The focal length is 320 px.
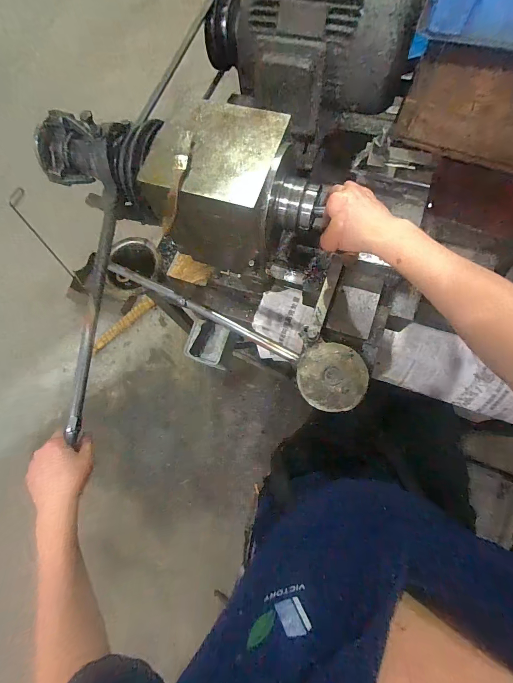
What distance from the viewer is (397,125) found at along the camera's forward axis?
529mm

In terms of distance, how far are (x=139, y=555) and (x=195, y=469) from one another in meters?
0.36

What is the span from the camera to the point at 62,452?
1.402 feet

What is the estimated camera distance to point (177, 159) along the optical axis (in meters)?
0.43

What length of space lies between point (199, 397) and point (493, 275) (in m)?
1.25

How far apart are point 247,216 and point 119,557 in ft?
4.46

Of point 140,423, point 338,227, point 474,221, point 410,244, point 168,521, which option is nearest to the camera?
point 410,244

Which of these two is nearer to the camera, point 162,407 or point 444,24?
point 444,24

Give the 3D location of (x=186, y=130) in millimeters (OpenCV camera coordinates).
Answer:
(-96, -292, 440)

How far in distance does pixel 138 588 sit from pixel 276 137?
1.46 m

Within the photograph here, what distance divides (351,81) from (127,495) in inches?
58.32

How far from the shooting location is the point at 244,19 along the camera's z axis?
0.58m

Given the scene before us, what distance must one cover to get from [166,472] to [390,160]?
131.6cm

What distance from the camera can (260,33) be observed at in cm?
54.7

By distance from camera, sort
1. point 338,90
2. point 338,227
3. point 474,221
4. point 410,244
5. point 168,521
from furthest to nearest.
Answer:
point 168,521 > point 474,221 > point 338,90 > point 338,227 > point 410,244

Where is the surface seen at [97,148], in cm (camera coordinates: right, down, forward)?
(-24.2, -29.6, 48.5)

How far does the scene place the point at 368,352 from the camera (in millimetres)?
498

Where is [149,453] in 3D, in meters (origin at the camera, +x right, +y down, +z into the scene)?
(-0.460, 0.484, 1.366)

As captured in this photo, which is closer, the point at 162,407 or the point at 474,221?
the point at 474,221

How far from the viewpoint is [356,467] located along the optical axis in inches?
23.58

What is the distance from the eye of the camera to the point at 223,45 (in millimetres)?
635

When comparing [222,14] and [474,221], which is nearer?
[222,14]

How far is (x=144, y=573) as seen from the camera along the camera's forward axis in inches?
46.68
